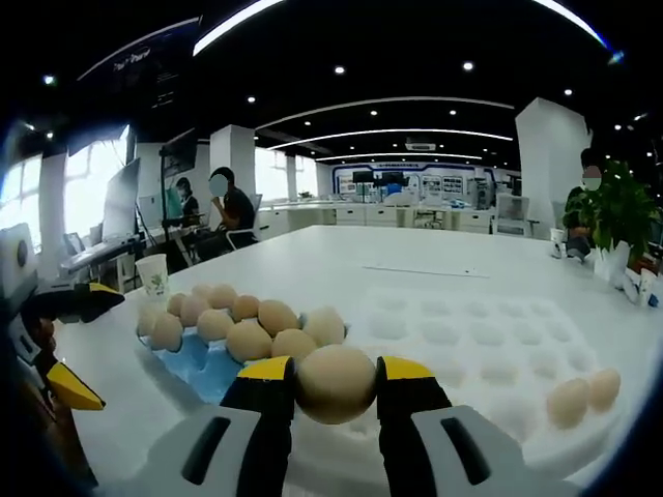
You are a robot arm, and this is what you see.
Operator: depth from camera for pixel <465, 164>
Robot: ~4.97 meters
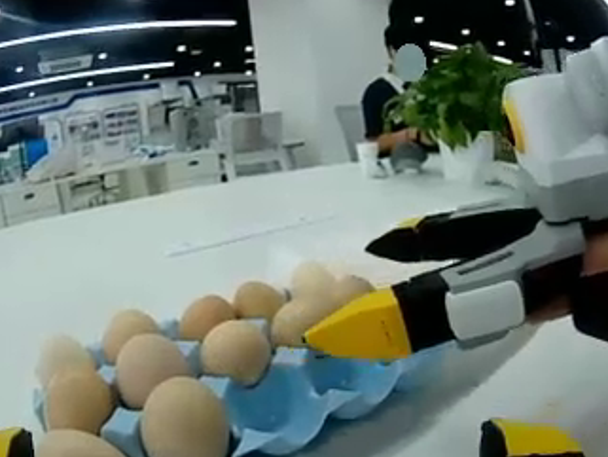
Operator: depth from camera for pixel <156, 12>
Robot: ~4.44 meters
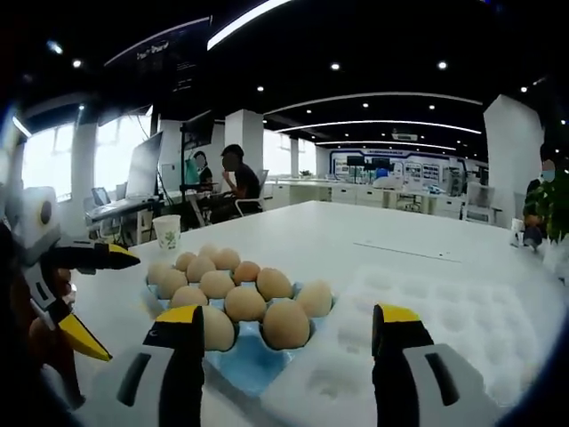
Operator: depth from camera for pixel <265, 309>
Robot: ~0.16 meters
